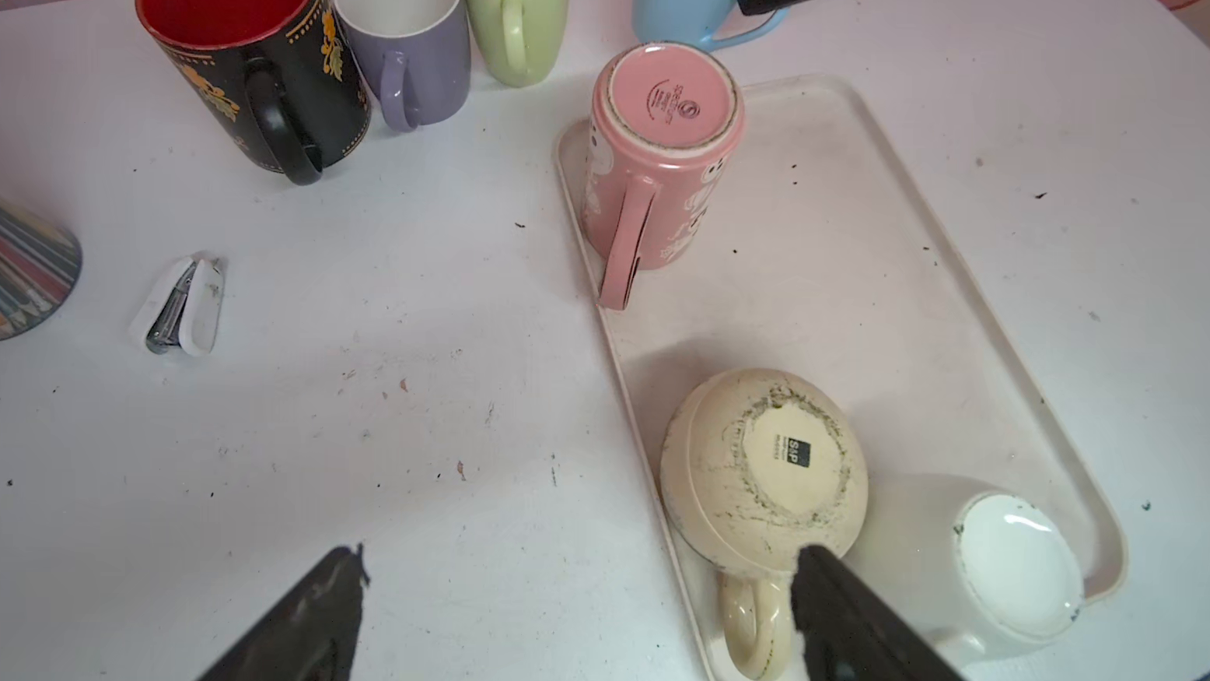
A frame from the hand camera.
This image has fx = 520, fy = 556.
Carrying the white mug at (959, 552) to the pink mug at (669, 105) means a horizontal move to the left in the frame.
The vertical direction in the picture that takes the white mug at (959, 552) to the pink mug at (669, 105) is up.
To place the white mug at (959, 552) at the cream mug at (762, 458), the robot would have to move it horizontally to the left in the image.
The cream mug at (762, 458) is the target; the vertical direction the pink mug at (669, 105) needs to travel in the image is down.
